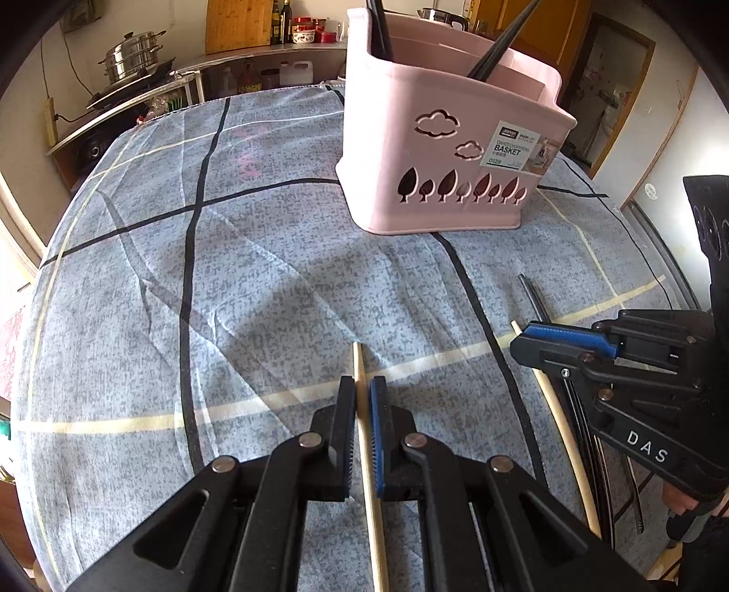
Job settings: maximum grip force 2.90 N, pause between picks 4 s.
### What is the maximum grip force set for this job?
The maximum grip force is 2.90 N.

### Find the real distance, not the image one, between the wooden chopstick at [358, 359] and the pink chopstick basket at [450, 150]. (in inches) Leave out the unit.
4.9

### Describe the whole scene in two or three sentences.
A table with a blue-grey cloth marked by dark and pale lines fills most of the view, and a pink plastic basket holding dark sticks stands on it. A black gripper at the bottom holds a pale stick, while a second gripper marked DAS is at the right near some dark and pale sticks. Behind the table are a shelf with bottles and jars, a metal pot and a doorway.

### Estimate depth: the point at [590, 308]. (in inches) Leave out the unit.
6.5

### The point at [300, 92] closer than the wooden chopstick at [358, 359]?
No.

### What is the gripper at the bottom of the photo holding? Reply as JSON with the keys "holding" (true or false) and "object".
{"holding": true, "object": "pale wooden chopstick"}

### Let me know the depth of the pink chopstick basket at [450, 150]. (in inches) Leave out the unit.
5.2

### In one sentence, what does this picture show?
A black gripper holds a pale chopstick over a table covered with a blue-grey cloth, with a pink basket and more chopsticks nearby.

